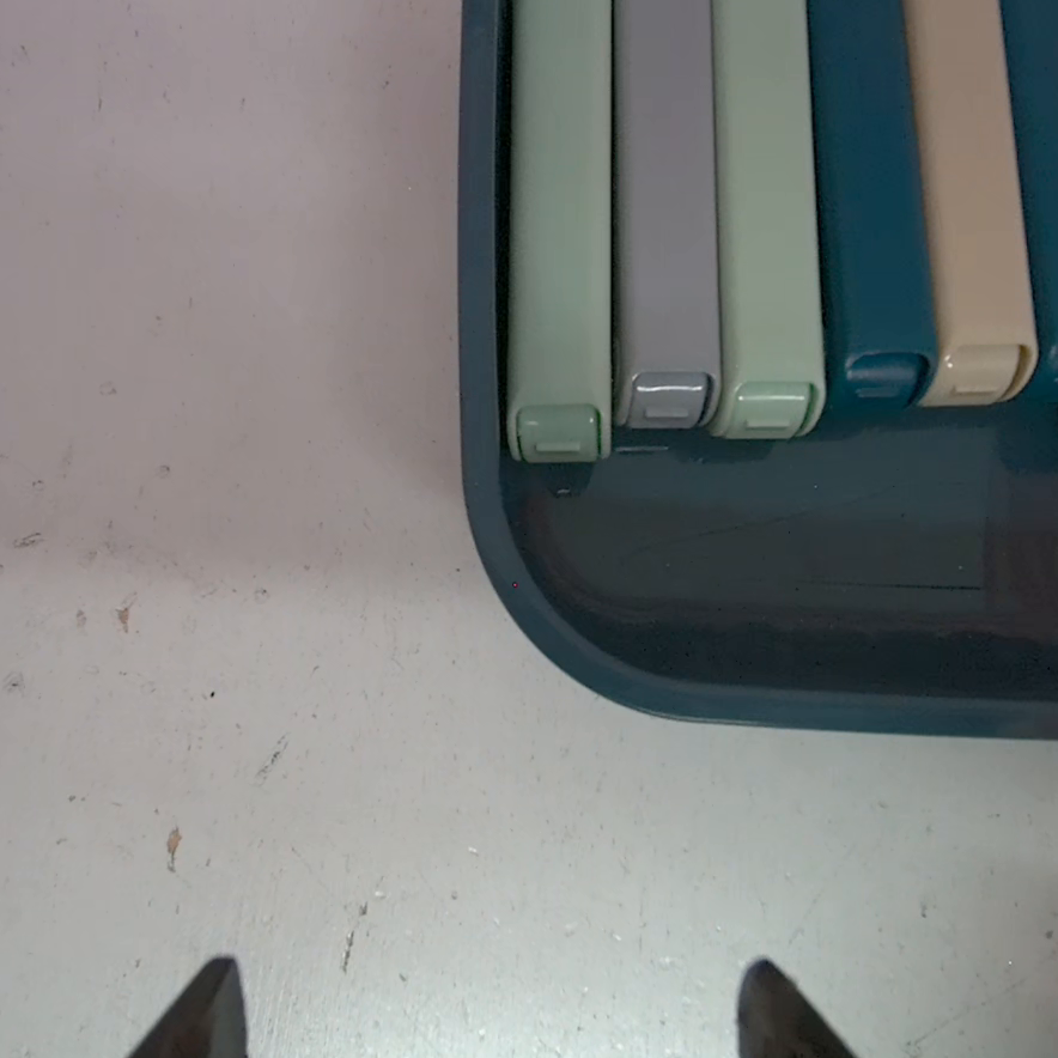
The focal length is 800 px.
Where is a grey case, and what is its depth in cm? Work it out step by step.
Location: (666, 128)
Edges: (614, 154), (714, 153)
Size in pixels = √((714 − 614)² + (154 − 153)²) = 100 px
Physical size ≈ 2.8 cm
Distance = focal length × physical size / size in pixels = 800 × 2.8 / 100 = 22.4 cm
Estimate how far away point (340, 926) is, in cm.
22.4
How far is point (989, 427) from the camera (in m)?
0.249
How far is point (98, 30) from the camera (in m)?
0.253
